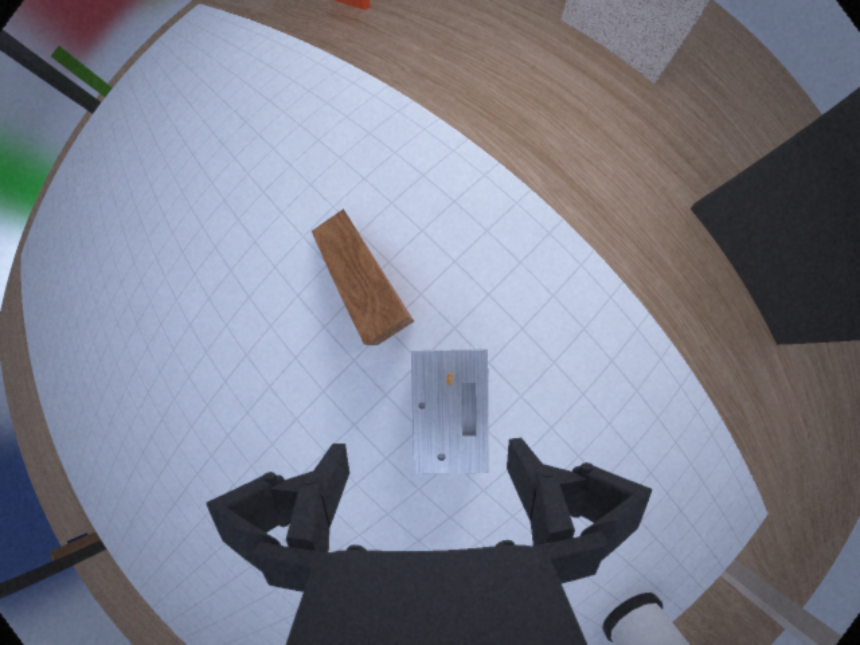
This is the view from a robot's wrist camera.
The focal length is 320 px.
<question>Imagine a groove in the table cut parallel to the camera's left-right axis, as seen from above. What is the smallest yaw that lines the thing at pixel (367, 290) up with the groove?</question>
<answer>approximately 57°</answer>
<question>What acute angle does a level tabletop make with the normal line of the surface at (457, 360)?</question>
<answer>approximately 90°</answer>
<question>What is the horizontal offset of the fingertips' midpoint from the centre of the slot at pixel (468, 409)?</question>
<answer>approximately 2.3 cm</answer>
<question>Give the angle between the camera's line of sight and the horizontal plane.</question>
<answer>approximately 84°</answer>
